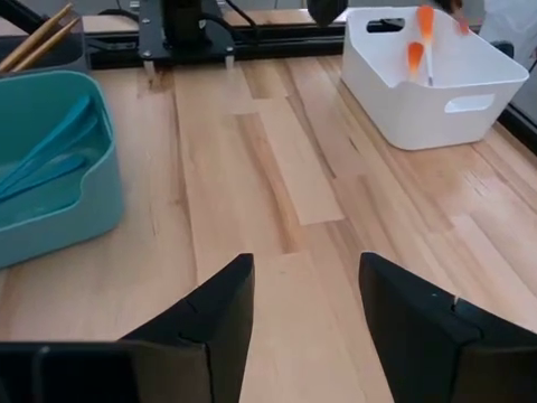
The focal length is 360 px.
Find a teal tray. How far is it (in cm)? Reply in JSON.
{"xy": [35, 242], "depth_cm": 25.8}
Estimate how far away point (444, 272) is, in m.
0.295
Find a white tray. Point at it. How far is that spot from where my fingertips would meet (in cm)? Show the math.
Where the fingertips would meet: pixel (312, 265), depth ≈ 10.9 cm
White tray: pixel (432, 106), depth ≈ 35.5 cm
Forward = object depth - fingertip depth = 35.5 - 10.9 = 24.6 cm
Right of the fingertips ≈ 14.2 cm
Down from the fingertips ≈ -11.4 cm
Distance = √(forward² + right² + down²) = √(24.6² + 14.2² + (-11.4)²) = 30.6 cm
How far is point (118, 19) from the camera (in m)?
0.580
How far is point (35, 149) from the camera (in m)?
0.299
